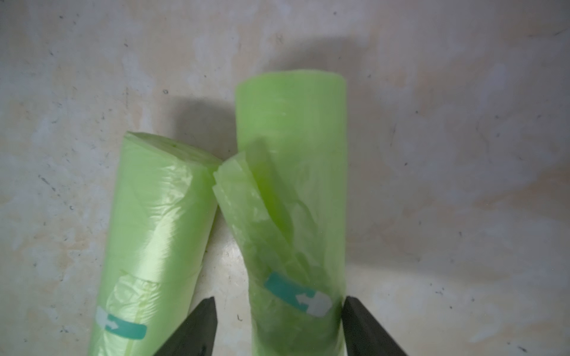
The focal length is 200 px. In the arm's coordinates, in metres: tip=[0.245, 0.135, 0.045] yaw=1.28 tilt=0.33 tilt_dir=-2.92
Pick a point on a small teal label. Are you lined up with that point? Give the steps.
Small teal label: at (131, 330)
Where the gripper would land: (282, 303)
Gap right in the picture ≈ -0.080 m
Gap up in the picture ≈ -0.021 m
Picture right, in the arm's axes = (cos(yaw), sin(yaw)) = (cos(1.28), sin(1.28)) = (0.287, 0.958)
Picture up, in the arm's axes = (-sin(yaw), cos(yaw)) = (-0.958, 0.287)
Move = gap right × picture right + gap up × picture up = -0.080 × (0.287, 0.958) + (-0.021) × (-0.958, 0.287) = (-0.003, -0.083) m
Goal = tip + move = (0.245, 0.135) + (-0.003, -0.083) = (0.242, 0.052) m
Length of the move = √((-0.003)² + (-0.083)²) = 0.083 m
Lined up (within 0.02 m)? 0.083 ≥ 0.02, so no
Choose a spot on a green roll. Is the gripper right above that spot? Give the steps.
Green roll: at (165, 204)
Where the gripper would land: (282, 303)
Gap right in the picture ≈ -0.055 m
Gap up in the picture ≈ 0.043 m
Picture right, in the arm's axes = (cos(yaw), sin(yaw)) = (cos(1.28), sin(1.28)) = (0.287, 0.958)
Picture up, in the arm's axes = (-sin(yaw), cos(yaw)) = (-0.958, 0.287)
Move = gap right × picture right + gap up × picture up = -0.055 × (0.287, 0.958) + 0.043 × (-0.958, 0.287) = (-0.057, -0.040) m
Goal = tip + move = (0.245, 0.135) + (-0.057, -0.040) = (0.188, 0.095) m
Length of the move = √((-0.057)² + (-0.040)²) = 0.070 m
Lined up (within 0.02 m)? 0.070 ≥ 0.02, so no
